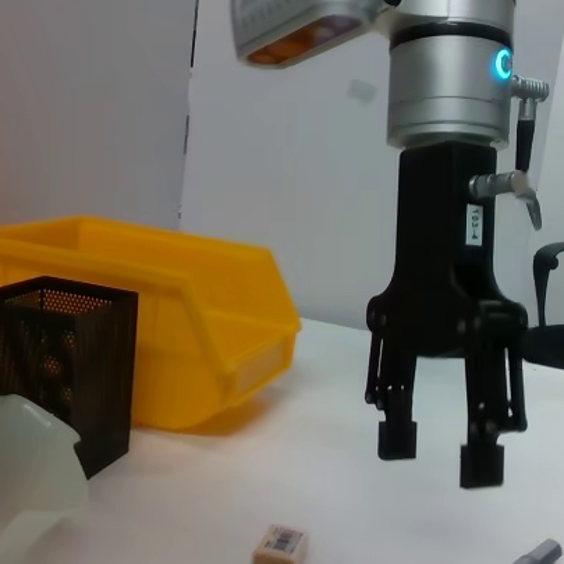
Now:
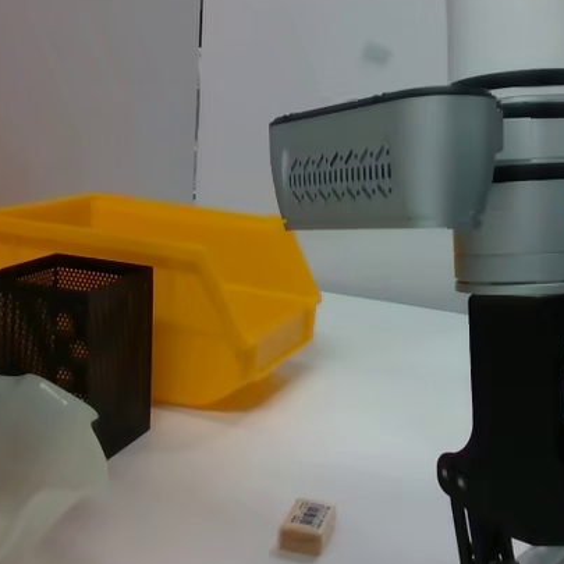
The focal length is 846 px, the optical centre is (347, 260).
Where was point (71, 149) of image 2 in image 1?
[61, 172]
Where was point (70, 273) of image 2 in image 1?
[56, 296]
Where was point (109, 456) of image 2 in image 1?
[89, 476]
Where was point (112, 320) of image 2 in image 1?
[96, 344]
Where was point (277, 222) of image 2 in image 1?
[259, 251]
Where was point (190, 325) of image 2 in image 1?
[172, 350]
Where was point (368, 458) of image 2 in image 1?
[342, 486]
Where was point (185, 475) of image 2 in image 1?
[163, 498]
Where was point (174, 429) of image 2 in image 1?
[153, 452]
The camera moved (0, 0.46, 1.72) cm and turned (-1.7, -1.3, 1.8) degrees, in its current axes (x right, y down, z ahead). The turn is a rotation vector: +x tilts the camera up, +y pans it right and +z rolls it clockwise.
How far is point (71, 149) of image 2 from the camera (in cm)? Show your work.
Same point in image 1: (61, 172)
Lens distortion: small
With the camera's turn undone = (61, 172) rotated by (1.7, 1.3, -1.8) degrees = (78, 156)
Parallax in x = 78 - 71 = 7 px, too small to triangulate
Depth by eye ~ 76.0 cm
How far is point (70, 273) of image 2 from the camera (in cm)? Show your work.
Same point in image 1: (56, 296)
Lens distortion: small
With the camera's turn undone = (56, 296) rotated by (1.7, 1.3, -1.8) degrees = (78, 279)
Parallax in x = 78 - 70 = 8 px, too small to triangulate
Depth by eye ~ 54.6 cm
